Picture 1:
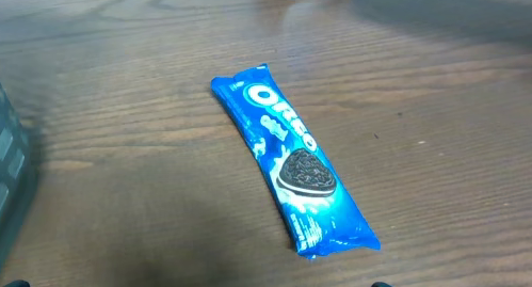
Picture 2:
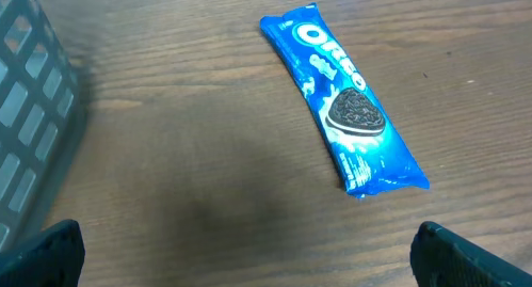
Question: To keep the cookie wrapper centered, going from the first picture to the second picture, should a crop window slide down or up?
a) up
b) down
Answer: a

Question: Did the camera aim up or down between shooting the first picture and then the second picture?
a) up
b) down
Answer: b

